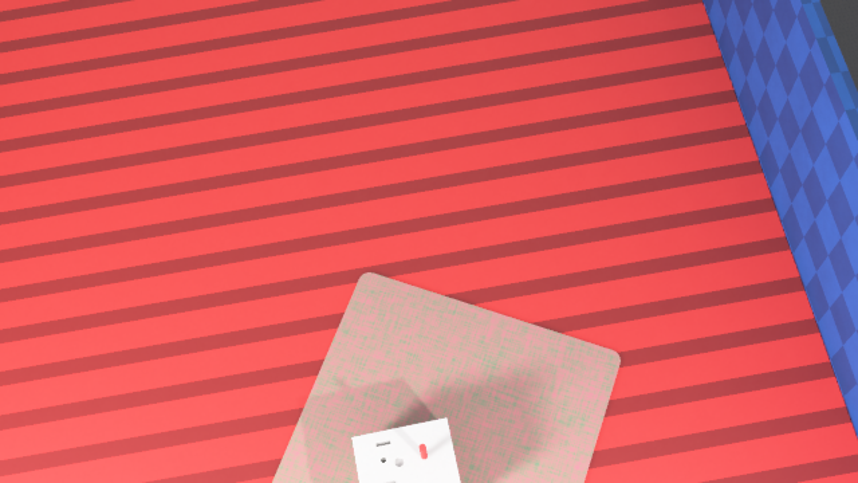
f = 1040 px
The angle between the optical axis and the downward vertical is 26°.
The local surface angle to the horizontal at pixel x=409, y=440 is 0°.
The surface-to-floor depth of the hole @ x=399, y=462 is 0.4 cm.
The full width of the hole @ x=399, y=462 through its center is 1.0 cm.
